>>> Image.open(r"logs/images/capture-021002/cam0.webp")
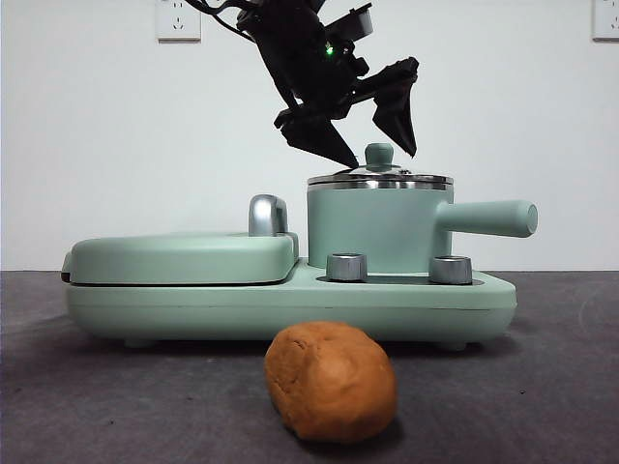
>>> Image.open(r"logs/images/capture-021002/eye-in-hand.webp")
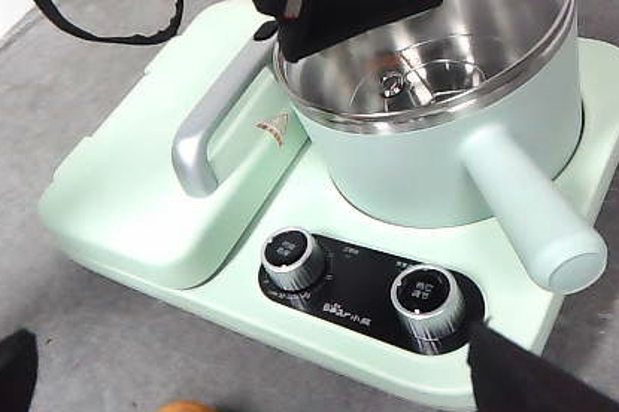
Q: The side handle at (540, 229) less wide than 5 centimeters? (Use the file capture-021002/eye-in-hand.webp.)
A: Yep.
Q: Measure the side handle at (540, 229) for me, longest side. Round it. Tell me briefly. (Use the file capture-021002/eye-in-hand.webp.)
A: Roughly 9 centimeters at its longest.
